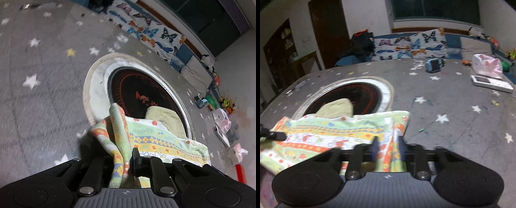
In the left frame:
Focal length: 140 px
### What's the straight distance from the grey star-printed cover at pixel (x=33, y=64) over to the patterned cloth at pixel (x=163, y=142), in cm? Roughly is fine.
23cm

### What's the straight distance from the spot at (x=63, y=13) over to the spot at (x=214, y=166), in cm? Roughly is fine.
64cm

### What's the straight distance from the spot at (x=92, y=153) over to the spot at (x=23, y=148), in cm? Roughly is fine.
8cm

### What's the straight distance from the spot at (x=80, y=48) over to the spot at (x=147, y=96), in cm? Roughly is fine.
18cm

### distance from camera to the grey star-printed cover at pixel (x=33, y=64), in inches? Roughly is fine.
7in

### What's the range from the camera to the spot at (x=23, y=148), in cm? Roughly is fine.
10cm

